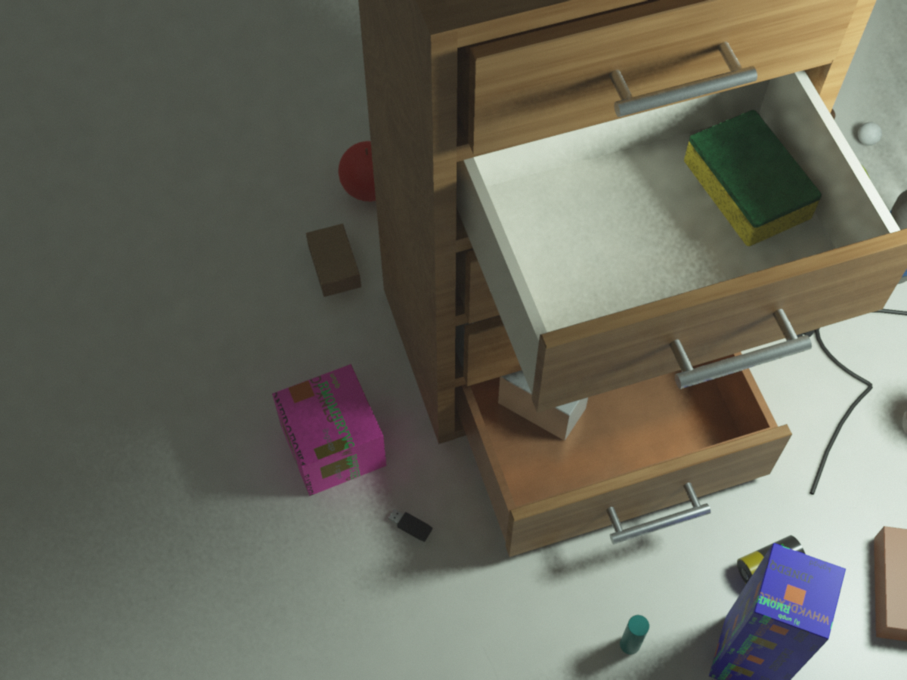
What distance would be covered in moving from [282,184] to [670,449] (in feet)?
1.844

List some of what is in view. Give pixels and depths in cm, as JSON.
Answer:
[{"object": "plug", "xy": [411, 524], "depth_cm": 130.2}, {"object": "box", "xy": [778, 617], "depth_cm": 104.8}]

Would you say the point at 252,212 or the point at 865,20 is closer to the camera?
the point at 865,20

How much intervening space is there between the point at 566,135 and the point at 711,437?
454mm

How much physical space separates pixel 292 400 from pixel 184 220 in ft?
1.065

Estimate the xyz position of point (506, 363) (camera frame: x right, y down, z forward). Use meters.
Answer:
(0.051, 0.023, 1.216)

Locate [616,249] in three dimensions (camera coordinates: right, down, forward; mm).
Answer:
(131, -72, 1015)

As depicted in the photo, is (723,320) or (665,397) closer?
(723,320)

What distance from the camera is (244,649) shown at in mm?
1248

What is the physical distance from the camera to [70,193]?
4.966ft

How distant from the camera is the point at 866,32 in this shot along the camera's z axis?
5.385 ft

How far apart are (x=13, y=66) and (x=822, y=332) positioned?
1048 mm

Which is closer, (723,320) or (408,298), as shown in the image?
(723,320)

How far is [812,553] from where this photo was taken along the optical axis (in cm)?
129.7

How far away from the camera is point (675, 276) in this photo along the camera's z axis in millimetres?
1003

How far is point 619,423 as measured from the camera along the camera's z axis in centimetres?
134.5

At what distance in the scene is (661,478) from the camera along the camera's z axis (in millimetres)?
1218

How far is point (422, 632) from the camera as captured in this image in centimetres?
125.6
